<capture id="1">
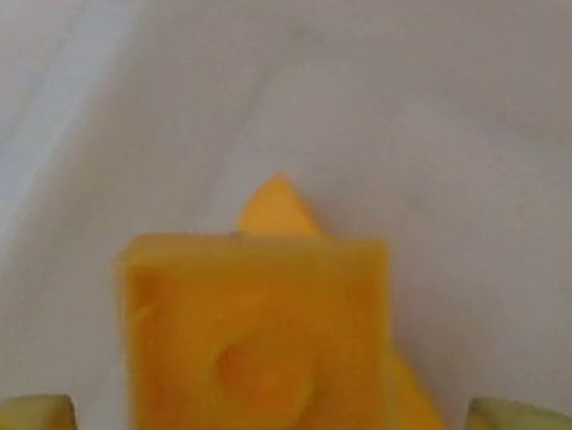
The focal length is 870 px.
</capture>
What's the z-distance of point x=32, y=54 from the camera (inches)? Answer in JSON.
{"estimate_in": 8.5}
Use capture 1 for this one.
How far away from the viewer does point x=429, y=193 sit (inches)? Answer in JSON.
{"estimate_in": 7.7}
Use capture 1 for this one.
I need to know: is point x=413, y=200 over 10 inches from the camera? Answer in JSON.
{"estimate": false}
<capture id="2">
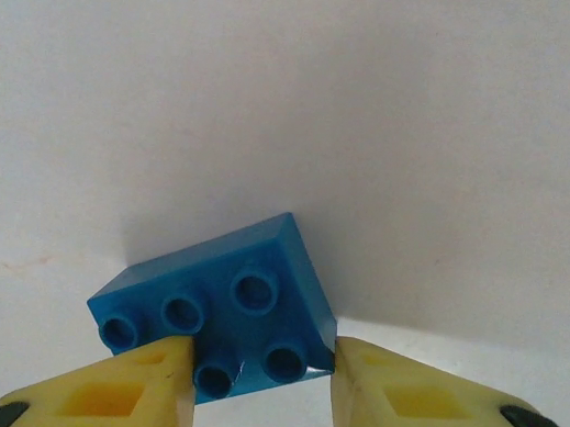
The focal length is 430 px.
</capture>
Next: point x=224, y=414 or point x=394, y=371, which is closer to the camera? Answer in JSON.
{"estimate": "point x=394, y=371"}
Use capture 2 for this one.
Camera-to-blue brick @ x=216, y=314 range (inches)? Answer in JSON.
{"estimate_in": 3.6}
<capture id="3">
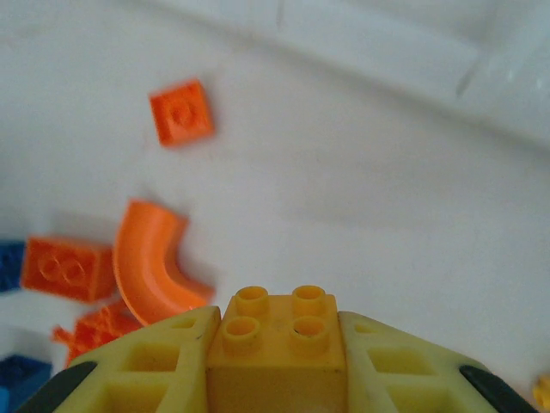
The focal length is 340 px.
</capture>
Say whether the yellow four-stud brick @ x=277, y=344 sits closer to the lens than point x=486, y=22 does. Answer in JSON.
{"estimate": true}
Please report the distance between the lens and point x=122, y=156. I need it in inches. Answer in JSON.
{"estimate_in": 8.4}
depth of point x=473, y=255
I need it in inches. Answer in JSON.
{"estimate_in": 7.0}
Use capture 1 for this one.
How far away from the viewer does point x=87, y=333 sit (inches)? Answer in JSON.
{"estimate_in": 6.9}
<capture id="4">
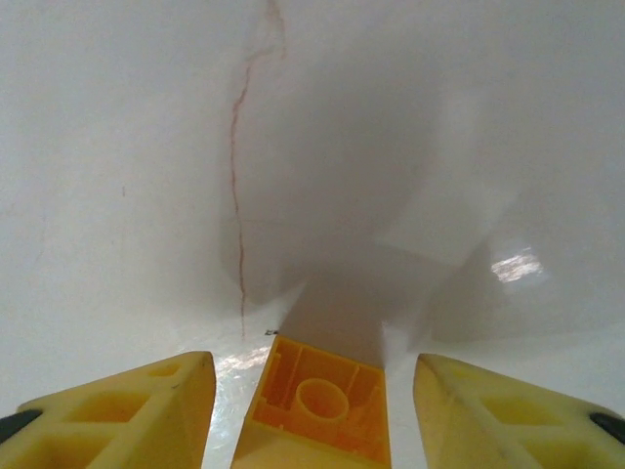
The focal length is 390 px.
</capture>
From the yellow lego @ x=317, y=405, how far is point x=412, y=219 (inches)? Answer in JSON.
{"estimate_in": 1.9}
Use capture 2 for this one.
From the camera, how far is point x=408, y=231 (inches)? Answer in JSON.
{"estimate_in": 3.9}
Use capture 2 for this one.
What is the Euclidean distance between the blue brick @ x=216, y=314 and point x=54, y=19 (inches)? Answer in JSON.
{"estimate_in": 3.1}
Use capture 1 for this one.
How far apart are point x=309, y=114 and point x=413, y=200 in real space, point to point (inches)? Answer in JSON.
{"estimate_in": 1.2}
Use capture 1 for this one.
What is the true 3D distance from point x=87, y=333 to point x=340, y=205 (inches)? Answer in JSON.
{"estimate_in": 2.4}
